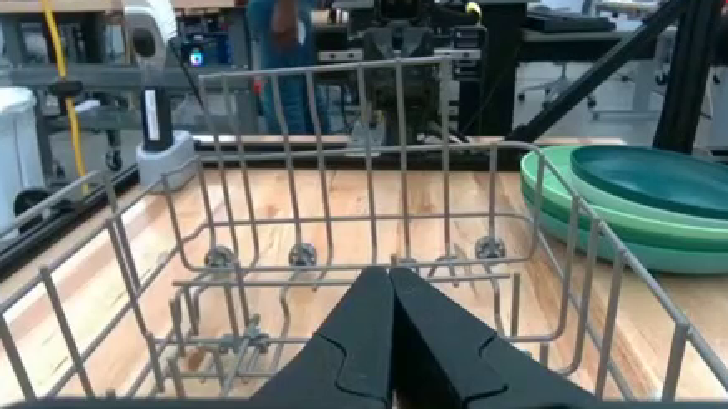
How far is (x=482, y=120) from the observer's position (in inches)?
51.30

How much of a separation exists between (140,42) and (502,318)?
509 mm

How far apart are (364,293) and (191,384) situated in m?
0.308

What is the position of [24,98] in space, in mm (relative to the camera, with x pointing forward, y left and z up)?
(2358, 1536, 477)

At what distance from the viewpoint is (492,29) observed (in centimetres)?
123.5

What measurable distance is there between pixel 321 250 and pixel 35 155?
2.485 metres

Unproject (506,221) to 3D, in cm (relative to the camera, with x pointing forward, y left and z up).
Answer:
(59.2, -15.4, -1.9)

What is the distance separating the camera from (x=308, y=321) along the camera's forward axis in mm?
421

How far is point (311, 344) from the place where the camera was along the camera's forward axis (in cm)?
7.2

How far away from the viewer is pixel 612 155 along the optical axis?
61.6 cm

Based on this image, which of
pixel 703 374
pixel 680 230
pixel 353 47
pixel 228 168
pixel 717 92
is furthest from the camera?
pixel 717 92

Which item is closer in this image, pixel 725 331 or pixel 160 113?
pixel 725 331

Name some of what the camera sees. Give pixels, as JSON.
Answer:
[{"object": "grey wire rack", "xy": [309, 280]}]

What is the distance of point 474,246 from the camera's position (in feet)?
1.763

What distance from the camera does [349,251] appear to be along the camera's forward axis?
1.750 ft

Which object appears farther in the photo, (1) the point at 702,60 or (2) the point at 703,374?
(1) the point at 702,60

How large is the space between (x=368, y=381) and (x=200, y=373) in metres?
0.334

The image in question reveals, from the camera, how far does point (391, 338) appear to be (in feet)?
0.249
